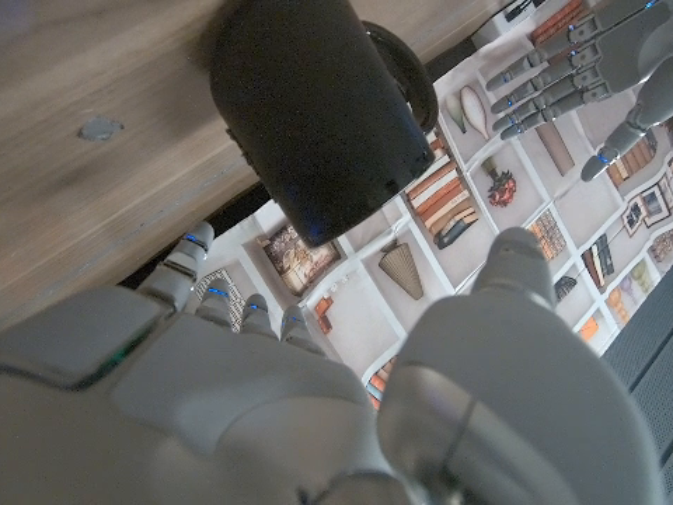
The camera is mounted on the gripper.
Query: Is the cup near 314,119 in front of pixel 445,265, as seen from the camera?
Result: Yes.
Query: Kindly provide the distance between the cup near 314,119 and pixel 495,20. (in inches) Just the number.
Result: 34.8
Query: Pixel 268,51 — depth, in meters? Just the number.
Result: 0.144
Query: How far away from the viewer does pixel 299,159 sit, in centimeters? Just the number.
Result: 15.5
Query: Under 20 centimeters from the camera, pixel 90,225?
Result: No.
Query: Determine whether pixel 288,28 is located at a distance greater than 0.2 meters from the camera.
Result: No.
